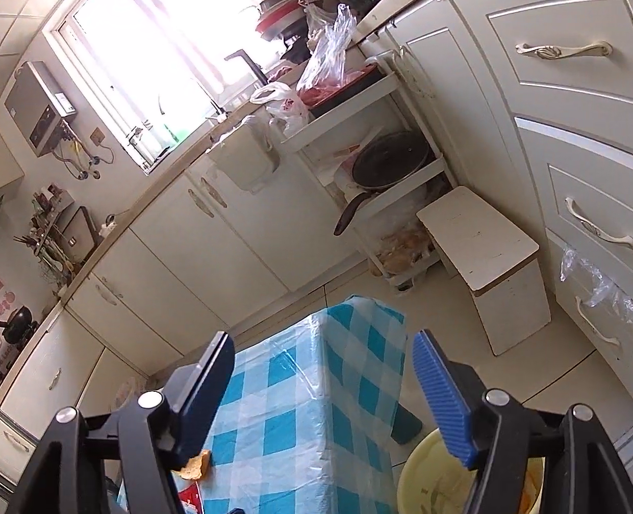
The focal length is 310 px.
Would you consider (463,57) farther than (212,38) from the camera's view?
No

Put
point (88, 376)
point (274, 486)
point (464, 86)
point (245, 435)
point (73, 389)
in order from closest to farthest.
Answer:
1. point (274, 486)
2. point (245, 435)
3. point (464, 86)
4. point (73, 389)
5. point (88, 376)

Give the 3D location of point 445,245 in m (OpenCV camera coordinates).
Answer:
(0.292, -0.026, 0.673)

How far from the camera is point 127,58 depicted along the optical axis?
127.0cm

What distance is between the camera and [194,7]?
1.168 meters

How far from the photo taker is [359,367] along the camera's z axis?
50.4cm

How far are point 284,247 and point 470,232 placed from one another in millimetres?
729

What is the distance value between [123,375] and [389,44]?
190.9 centimetres

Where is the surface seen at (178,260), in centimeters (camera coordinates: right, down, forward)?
(-57.4, 1.2, 121.7)

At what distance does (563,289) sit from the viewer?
1.583 ft

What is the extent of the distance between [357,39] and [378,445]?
100.3 centimetres

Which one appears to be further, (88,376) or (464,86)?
(88,376)

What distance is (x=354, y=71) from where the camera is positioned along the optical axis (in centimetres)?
74.3

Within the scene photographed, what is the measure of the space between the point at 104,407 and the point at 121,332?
42.8cm

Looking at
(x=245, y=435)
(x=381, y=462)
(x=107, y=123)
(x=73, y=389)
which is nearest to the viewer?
(x=245, y=435)

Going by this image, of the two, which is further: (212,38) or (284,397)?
(212,38)

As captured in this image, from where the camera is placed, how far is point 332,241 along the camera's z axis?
1.200 m

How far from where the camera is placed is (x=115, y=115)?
4.633 feet

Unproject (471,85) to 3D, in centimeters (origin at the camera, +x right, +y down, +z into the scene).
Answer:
(25.7, -28.9, 42.1)

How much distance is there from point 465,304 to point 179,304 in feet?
3.853

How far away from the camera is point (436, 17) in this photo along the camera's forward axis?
35.5cm

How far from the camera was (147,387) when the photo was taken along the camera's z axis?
151.6cm

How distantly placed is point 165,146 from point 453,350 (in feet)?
5.526
